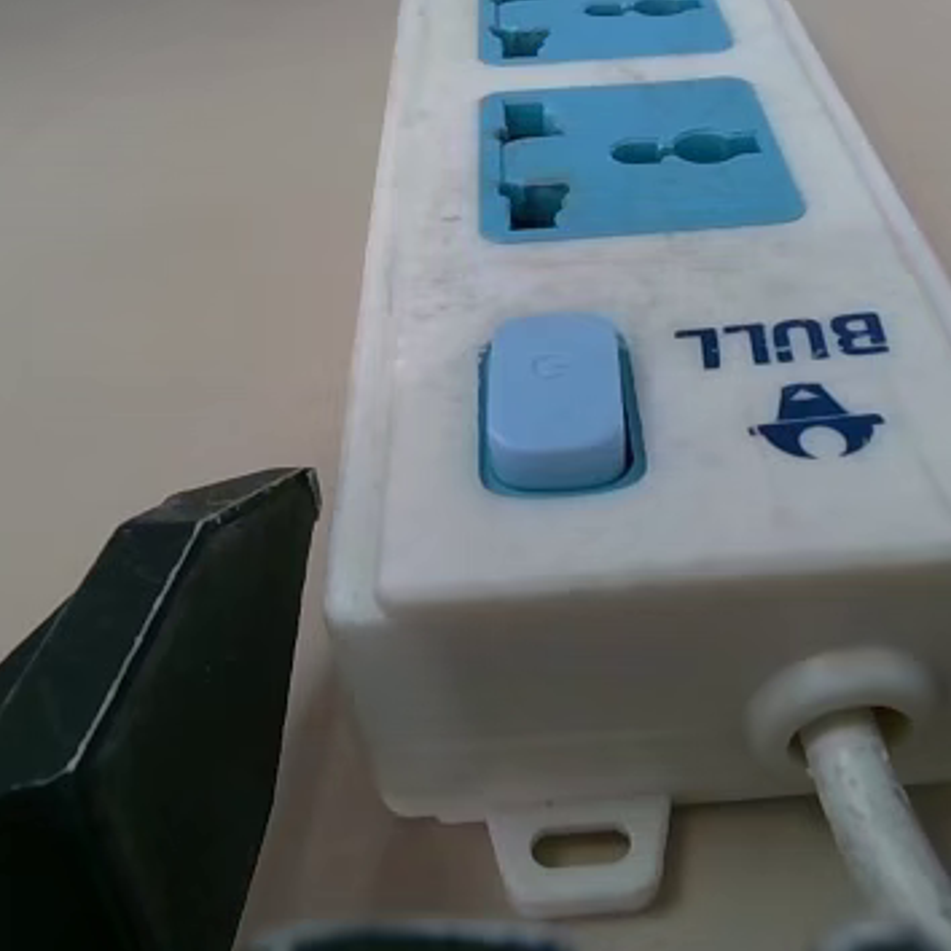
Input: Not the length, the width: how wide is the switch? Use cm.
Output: 1 cm
